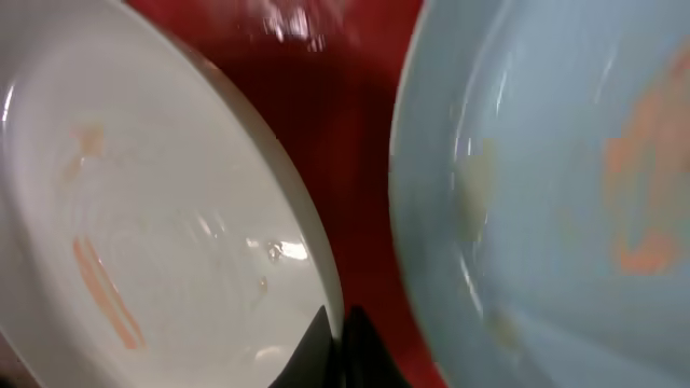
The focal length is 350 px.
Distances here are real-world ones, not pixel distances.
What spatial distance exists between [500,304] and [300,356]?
63 millimetres

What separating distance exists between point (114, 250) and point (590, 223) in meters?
0.161

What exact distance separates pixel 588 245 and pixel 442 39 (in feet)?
0.204

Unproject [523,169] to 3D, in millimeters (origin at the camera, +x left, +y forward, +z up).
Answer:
(-46, 88, 6)

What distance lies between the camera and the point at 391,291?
4.56 inches

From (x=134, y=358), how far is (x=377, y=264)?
0.375 ft

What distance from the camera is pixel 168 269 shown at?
0.430 ft

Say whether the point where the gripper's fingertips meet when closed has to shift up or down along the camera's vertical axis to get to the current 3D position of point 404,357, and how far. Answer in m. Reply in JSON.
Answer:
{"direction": "down", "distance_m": 0.022}

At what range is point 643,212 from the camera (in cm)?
7.9

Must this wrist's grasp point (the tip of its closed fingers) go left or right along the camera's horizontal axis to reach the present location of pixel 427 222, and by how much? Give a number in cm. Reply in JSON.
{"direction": "right", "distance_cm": 2.4}

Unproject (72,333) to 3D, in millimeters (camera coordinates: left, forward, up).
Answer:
(121, 155, -63)

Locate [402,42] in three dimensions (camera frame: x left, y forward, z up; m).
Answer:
(-0.016, 0.094, 0.040)

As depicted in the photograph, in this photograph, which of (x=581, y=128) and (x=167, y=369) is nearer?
(x=581, y=128)

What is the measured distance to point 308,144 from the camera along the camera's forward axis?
115 millimetres

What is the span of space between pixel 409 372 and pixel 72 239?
0.472 ft

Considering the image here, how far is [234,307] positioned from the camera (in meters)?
0.124

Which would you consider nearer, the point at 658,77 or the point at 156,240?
the point at 658,77

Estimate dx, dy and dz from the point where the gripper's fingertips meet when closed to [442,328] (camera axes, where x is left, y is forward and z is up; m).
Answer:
(-0.029, 0.004, -0.004)

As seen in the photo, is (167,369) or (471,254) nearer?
(471,254)

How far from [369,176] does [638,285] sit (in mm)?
73

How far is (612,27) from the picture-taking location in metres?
0.074

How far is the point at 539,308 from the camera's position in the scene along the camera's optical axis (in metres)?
0.094

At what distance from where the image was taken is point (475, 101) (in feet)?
0.292

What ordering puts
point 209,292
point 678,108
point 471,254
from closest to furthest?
point 678,108
point 471,254
point 209,292

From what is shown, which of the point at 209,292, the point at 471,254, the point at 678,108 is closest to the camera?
the point at 678,108

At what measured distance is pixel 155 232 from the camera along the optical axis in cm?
13.0

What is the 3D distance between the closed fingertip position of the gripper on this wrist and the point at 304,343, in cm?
2.6
